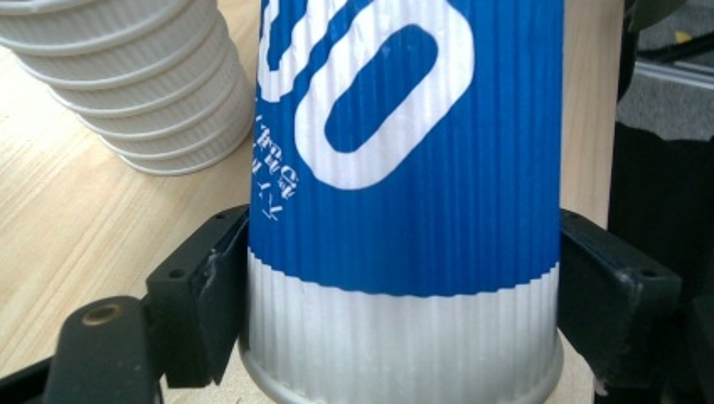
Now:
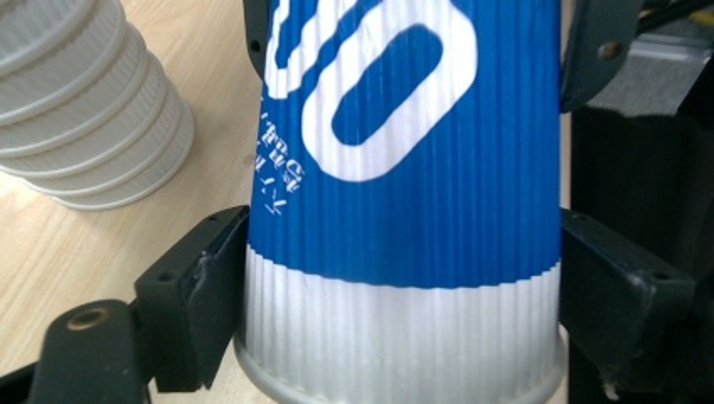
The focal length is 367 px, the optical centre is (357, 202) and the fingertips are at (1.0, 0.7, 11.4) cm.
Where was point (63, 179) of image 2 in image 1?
[139, 142]
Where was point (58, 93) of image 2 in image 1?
[150, 68]
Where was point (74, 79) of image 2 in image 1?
[165, 58]
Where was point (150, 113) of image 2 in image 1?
[225, 90]
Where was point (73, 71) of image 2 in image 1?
[165, 50]
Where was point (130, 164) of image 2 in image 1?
[201, 135]
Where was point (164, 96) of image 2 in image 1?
[235, 78]
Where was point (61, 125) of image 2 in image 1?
[145, 95]
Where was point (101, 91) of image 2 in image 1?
[185, 70]
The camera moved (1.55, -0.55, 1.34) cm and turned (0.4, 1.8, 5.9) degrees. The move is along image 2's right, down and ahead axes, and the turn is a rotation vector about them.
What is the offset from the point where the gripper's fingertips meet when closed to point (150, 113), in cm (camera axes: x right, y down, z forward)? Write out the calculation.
In image 1: (225, 90)
Lens distortion: small
Without the rotation = (225, 90) rotated by (-0.4, -1.8, -5.9) degrees = (201, 106)
Parallax in x = 201 - 150 = 51 px
Pixels from centre = 201 - 357 = -156 px
Depth = (focal length * move right - pixels from centre * move ahead) / parallax = (367 * 1.55 - (-156) * 1.34) / 51 = (568.85 - (-209.04)) / 51 = 777.89 / 51 = 15.3 cm
Right of the camera = (x - centre x) * depth / focal length = (150 - 357) * 15.3 / 367 = -8.6 cm
Down from the camera = (y - centre y) * depth / focal length = (113 - 202) * 15.3 / 367 = -3.7 cm
Offset = (right, down, depth) - fingertips = (-8.6, -3.7, 15.3) - (1.0, 0.7, 11.4) = (-9.6, -4.4, 3.9) cm
Would closing now pinch that exact spot? no
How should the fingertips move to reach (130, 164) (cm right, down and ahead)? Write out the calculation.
In image 1: (201, 135)
Lens distortion: small
Without the rotation = (201, 135) rotated by (-0.4, -1.8, -5.9) degrees = (181, 154)
Parallax in x = 181 - 130 = 51 px
Pixels from centre = 181 - 357 = -176 px
Depth = (focal length * move right - pixels from centre * move ahead) / parallax = (367 * 1.55 - (-176) * 1.34) / 51 = (568.85 - (-235.84)) / 51 = 804.69 / 51 = 15.8 cm
Right of the camera = (x - centre x) * depth / focal length = (130 - 357) * 15.8 / 367 = -9.8 cm
Down from the camera = (y - centre y) * depth / focal length = (164 - 202) * 15.8 / 367 = -1.6 cm
Offset = (right, down, depth) - fingertips = (-9.8, -1.6, 15.8) - (1.0, 0.7, 11.4) = (-10.8, -2.3, 4.4) cm
Would closing now pinch that exact spot? no
